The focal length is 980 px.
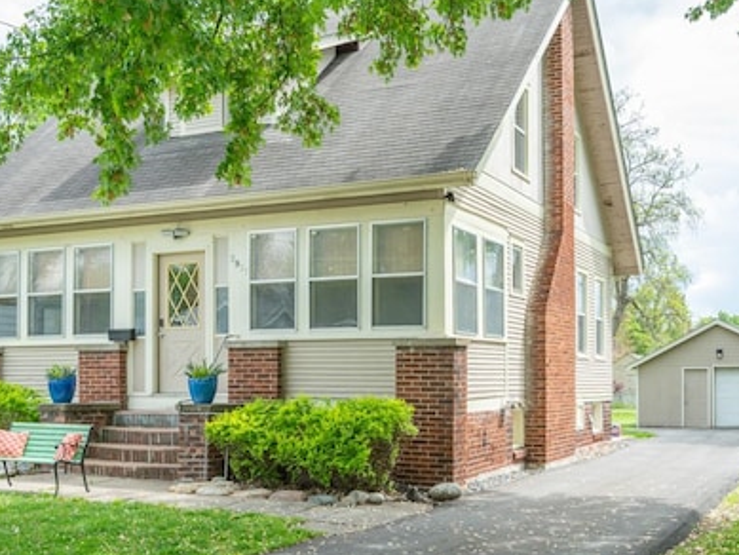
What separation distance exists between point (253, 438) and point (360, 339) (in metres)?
2.12

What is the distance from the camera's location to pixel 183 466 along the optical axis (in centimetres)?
1261

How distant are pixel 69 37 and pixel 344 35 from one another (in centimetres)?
376

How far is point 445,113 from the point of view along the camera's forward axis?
13.4m

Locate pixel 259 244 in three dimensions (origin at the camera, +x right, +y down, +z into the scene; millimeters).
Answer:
(-1565, -473, 13888)

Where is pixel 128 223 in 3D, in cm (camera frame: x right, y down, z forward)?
(-371, -83, 1501)

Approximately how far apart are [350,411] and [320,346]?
2.07 m

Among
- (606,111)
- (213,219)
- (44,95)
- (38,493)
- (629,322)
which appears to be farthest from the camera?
(629,322)

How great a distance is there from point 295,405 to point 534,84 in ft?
23.2

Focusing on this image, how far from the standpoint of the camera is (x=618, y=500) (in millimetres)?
11691

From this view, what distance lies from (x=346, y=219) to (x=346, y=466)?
3.55 m

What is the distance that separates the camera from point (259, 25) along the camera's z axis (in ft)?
35.5

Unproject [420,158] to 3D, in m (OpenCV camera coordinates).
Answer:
(0.65, -1.51, 12.43)

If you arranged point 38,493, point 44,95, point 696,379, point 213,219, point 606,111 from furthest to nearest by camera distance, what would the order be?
point 696,379 → point 606,111 → point 213,219 → point 38,493 → point 44,95

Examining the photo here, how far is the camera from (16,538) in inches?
337

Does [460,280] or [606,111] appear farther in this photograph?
[606,111]

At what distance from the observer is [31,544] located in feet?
27.3

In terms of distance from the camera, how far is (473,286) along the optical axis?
13400 millimetres

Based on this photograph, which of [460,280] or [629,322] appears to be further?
[629,322]

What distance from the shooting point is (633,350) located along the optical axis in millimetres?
58623

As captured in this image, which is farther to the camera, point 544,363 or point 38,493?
point 544,363

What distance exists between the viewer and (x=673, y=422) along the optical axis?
32332mm

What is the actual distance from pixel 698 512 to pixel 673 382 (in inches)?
897
